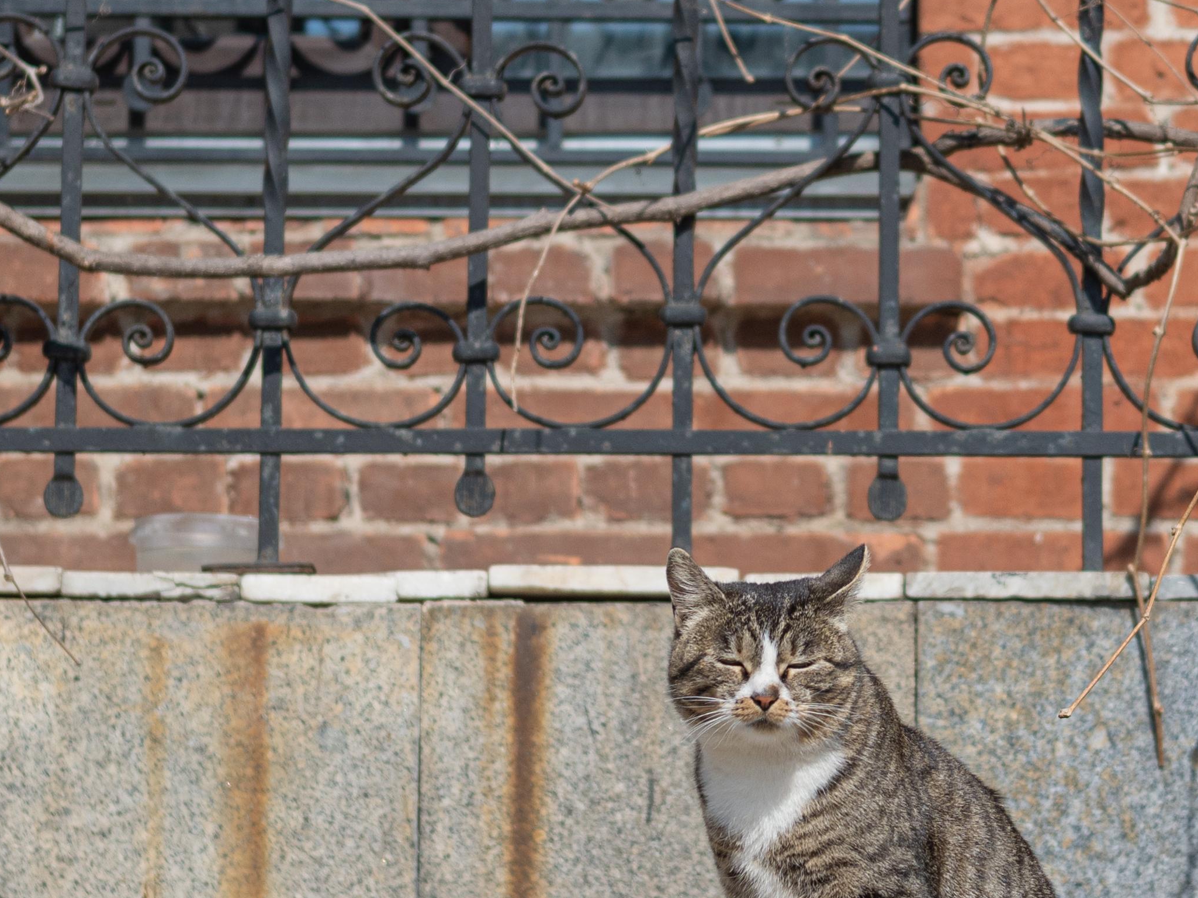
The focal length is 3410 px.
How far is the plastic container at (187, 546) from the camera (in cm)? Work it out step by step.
Endpoints: (131, 542), (257, 542)
Real size: about 27.2 cm
Size in the image = 257 - 131 = 126 px
Distance = focal length * real size / size in the image = 3410 * 27.2 / 126 = 736.1 cm
